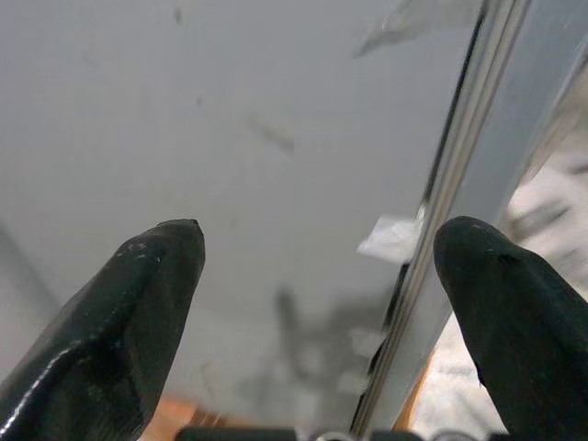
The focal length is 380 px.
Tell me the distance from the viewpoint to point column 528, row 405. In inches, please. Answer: 2.6 in
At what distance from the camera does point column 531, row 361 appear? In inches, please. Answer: 2.6 in
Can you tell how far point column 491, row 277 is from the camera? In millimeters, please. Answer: 78 mm
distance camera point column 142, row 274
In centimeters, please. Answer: 6.8 cm
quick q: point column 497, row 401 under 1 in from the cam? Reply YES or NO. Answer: NO
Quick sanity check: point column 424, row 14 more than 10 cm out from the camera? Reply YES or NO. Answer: YES
